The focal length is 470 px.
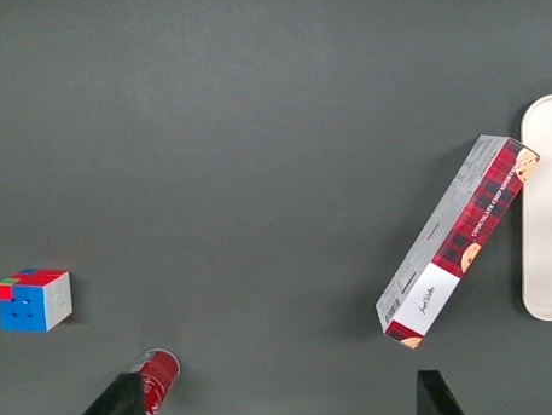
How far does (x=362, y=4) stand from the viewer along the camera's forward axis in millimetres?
510

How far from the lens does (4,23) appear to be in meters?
0.551

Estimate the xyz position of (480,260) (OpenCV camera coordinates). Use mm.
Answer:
(245, 64, 543)

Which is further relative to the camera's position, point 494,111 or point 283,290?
point 283,290

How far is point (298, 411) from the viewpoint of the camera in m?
0.597

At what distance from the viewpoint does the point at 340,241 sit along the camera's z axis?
0.555m

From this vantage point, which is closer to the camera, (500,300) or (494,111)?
(494,111)

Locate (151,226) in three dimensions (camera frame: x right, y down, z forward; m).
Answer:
(-0.148, 0.024, 0.575)

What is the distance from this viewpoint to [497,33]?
1.642 ft

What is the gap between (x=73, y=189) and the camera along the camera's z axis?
22.68 inches

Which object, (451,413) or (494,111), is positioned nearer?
(451,413)

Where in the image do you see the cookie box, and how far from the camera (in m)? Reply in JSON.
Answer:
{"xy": [460, 240], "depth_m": 0.456}

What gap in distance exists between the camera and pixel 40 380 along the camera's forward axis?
0.624m

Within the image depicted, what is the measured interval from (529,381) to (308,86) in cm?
45.6

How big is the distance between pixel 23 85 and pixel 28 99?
0.016 meters

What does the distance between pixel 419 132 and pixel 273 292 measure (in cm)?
25.6

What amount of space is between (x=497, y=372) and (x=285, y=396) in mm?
270

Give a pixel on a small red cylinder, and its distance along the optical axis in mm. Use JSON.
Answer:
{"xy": [157, 376], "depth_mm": 551}

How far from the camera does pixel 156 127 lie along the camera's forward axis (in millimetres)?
554
